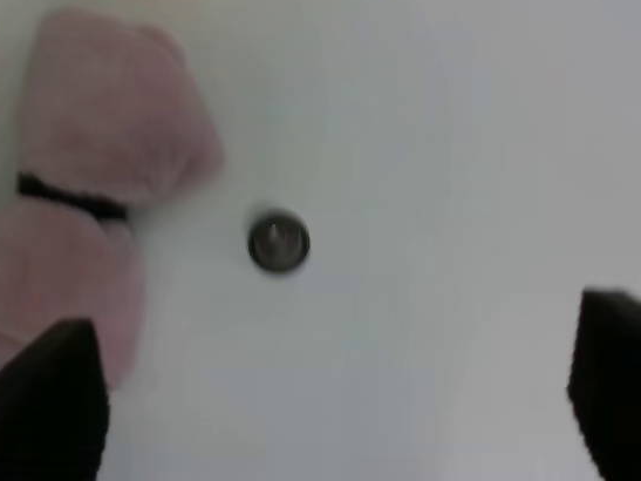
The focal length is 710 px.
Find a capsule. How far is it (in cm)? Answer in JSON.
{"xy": [278, 243], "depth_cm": 40.3}
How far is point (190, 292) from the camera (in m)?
0.398
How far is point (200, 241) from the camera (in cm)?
40.4
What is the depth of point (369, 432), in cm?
38.5
